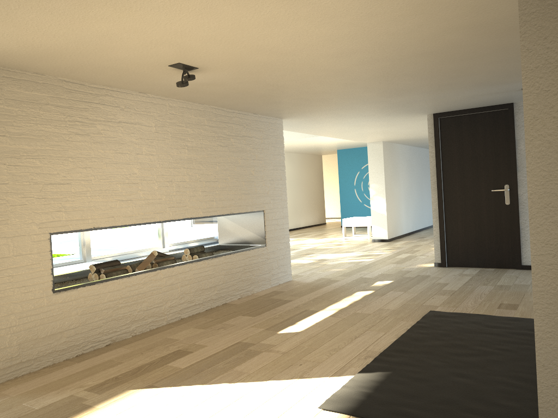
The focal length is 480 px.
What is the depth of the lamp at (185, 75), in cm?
330.5
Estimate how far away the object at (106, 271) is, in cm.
402.6
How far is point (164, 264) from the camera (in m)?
4.470
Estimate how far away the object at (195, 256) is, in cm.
499.3
